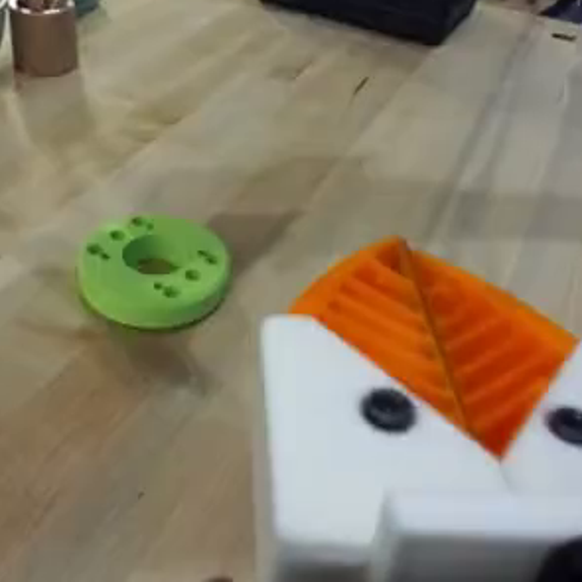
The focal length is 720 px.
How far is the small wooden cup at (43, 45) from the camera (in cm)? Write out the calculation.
Actual size ≈ 5.7 cm
Opposite edges: (43, 10), (43, 75)
Apparent size = 75 − 10 = 65 px
Depth = focal length × actual size / apparent size = 720 × 5.7 / 65 = 63.1 cm
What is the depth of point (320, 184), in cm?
53.6
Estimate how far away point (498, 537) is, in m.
0.08
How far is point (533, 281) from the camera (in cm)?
46.2
